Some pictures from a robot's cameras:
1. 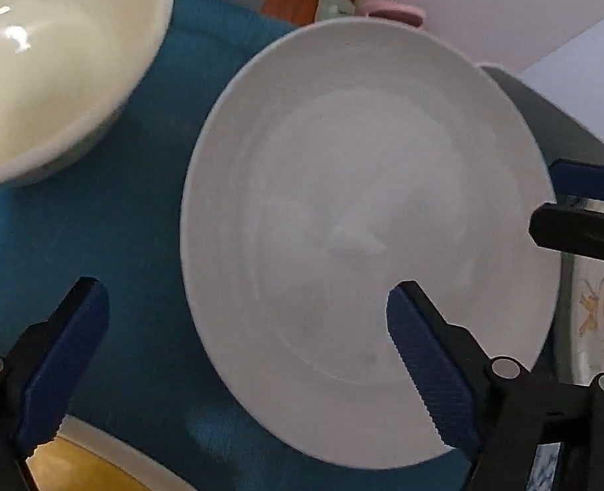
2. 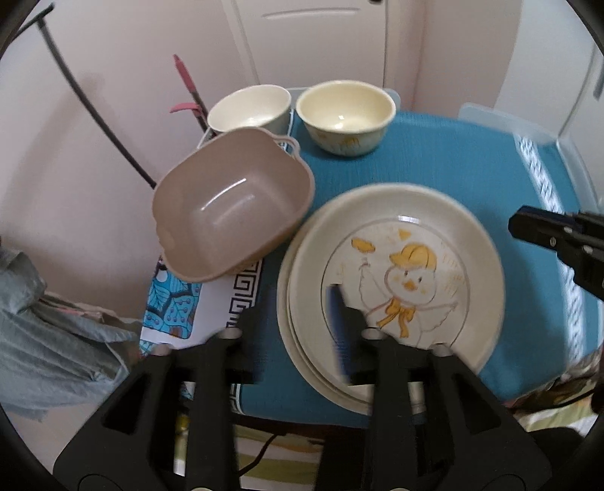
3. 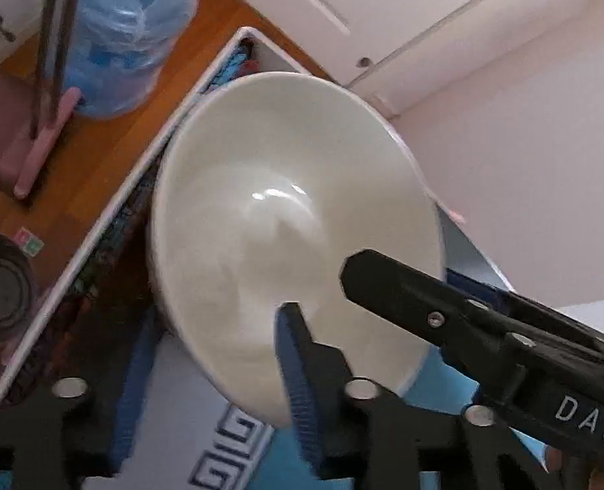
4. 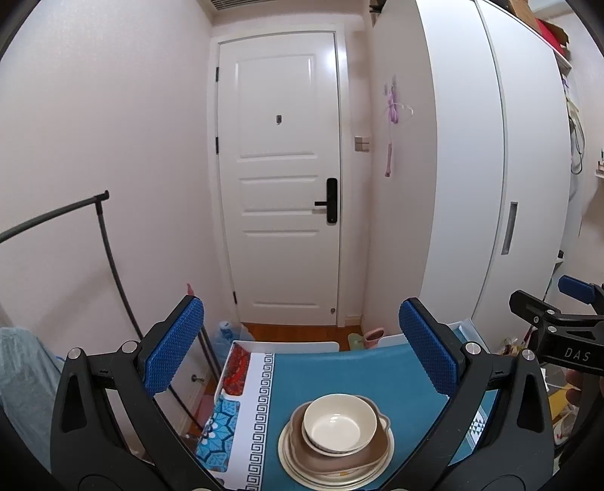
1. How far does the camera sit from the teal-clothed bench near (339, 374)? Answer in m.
About 0.489 m.
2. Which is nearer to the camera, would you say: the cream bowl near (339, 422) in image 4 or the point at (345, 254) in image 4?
The closer one is the cream bowl near (339, 422) in image 4.
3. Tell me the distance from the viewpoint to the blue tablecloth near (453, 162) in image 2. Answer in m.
The camera is 0.280 m from the blue tablecloth near (453, 162) in image 2.
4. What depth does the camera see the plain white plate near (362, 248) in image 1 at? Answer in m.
0.186 m or so.
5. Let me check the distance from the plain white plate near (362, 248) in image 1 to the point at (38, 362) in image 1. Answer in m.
Close to 0.145 m.
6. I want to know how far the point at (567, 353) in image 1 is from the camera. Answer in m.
Close to 0.236 m.
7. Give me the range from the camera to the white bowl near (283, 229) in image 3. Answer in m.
Its depth is about 0.174 m.
